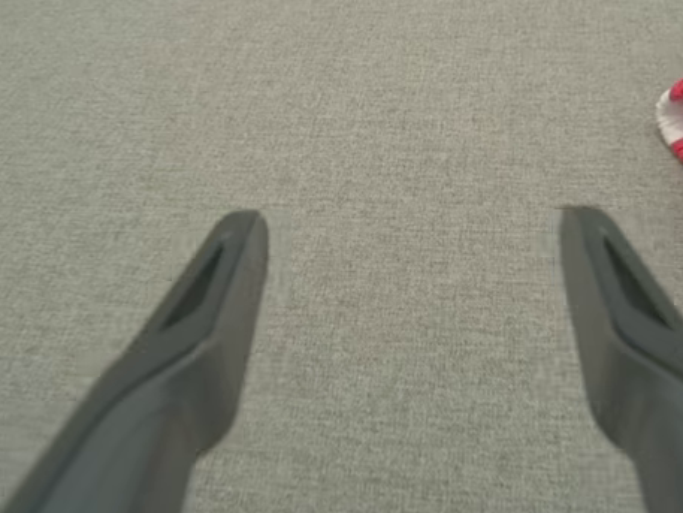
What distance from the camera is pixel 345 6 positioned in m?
0.351

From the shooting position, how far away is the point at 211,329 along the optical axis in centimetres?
8.6

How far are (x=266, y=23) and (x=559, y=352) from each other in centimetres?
21.8

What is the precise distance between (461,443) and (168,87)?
0.664 feet

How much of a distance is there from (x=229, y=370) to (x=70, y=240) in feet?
0.648

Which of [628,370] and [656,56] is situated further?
[656,56]

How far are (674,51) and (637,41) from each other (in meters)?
0.017

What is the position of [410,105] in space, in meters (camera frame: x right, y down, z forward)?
(0.028, -0.060, 0.289)

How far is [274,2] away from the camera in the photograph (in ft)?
1.198

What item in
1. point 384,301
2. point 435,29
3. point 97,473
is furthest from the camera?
point 435,29

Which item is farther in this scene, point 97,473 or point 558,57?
point 558,57

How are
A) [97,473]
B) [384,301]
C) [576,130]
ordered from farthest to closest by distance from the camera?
[576,130], [384,301], [97,473]

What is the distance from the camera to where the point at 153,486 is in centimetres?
7.4

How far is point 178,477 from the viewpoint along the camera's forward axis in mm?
79

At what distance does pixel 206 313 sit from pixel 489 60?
0.245 m

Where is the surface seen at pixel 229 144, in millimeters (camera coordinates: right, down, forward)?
(-44, -44, 289)

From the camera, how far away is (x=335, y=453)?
207 mm

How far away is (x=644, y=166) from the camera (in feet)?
0.827

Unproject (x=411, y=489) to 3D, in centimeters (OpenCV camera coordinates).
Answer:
(1.9, 6.0, 19.9)

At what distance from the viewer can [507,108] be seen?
0.281 meters

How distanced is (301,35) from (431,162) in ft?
0.362

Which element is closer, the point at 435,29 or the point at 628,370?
the point at 628,370

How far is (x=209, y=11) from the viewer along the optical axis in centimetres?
36.6
